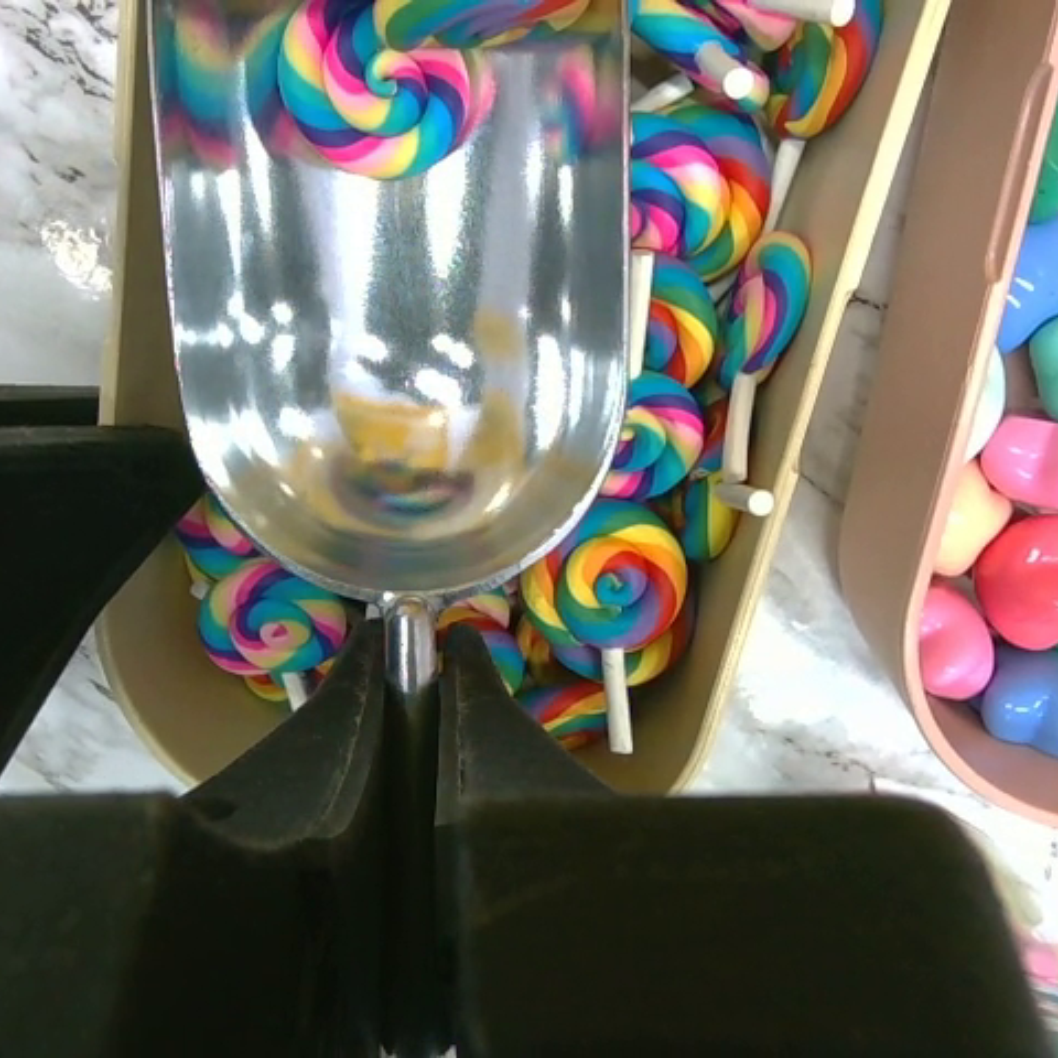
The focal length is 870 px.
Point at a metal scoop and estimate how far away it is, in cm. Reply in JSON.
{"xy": [404, 347], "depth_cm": 12.2}
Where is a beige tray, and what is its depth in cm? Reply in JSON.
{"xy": [195, 715], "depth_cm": 16.1}
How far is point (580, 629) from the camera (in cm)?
14.6
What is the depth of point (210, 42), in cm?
10.9
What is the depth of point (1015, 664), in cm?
15.1
